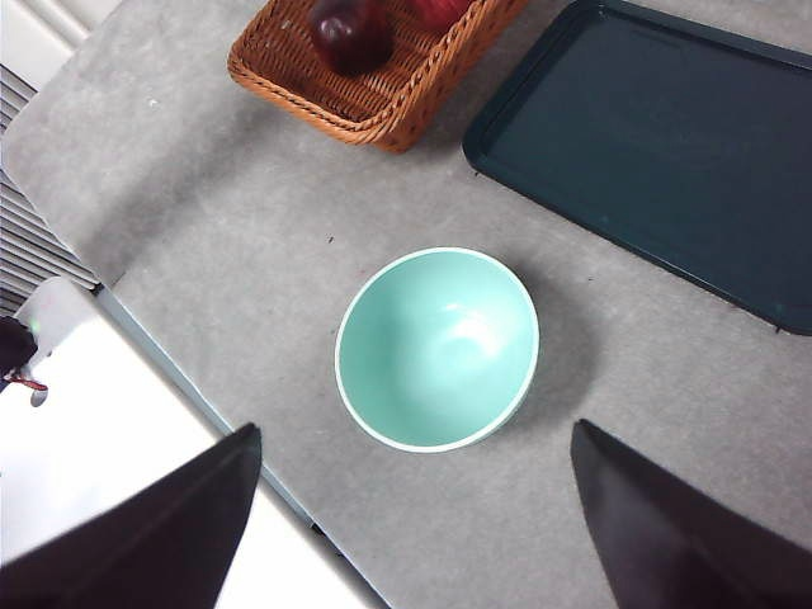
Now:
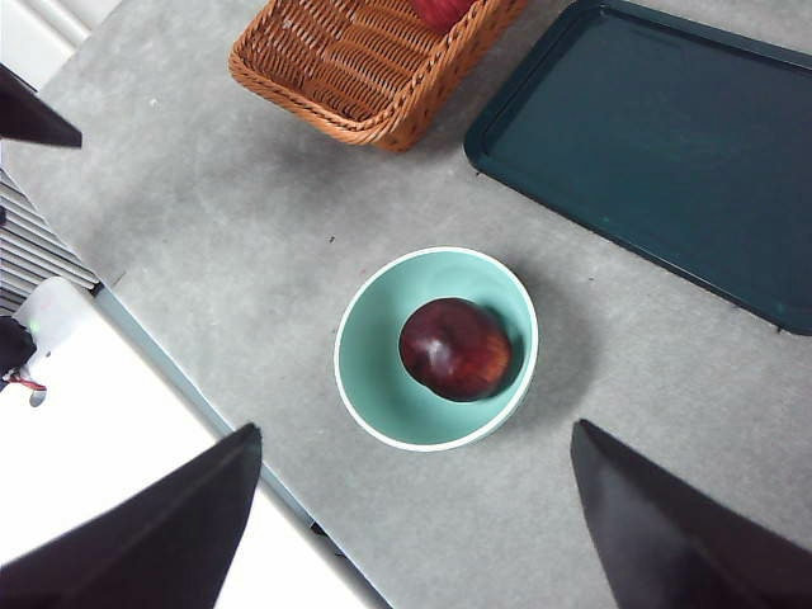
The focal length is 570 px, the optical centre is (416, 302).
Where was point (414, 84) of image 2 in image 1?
[412, 84]
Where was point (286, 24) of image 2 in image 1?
[285, 25]
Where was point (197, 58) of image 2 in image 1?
[196, 59]
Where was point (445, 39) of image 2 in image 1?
[444, 40]
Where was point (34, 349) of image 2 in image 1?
[35, 349]
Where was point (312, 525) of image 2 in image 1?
[312, 526]
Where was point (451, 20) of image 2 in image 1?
[449, 21]
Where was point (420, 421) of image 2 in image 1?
[420, 422]
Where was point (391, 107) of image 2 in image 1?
[390, 107]
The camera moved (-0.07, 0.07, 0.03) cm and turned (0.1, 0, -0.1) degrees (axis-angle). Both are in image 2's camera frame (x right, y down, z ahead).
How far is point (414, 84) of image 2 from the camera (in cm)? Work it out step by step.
Match in image 1: (412, 84)
Lens distortion: small
With the camera's turn undone = (412, 84) rotated by (-0.1, 0, 0.1) degrees = (412, 85)
Disparity in x = 412 - 414 = -2 px, too small to triangulate
Depth by eye ≈ 38.8 cm
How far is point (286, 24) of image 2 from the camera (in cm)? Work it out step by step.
Match in image 1: (285, 25)
Lens distortion: small
With the camera's turn undone = (285, 25) rotated by (-0.1, 0, 0.1) degrees = (286, 26)
Disparity in y = 26 - 24 = 2 px, too small to triangulate
Depth by eye ≈ 48.9 cm
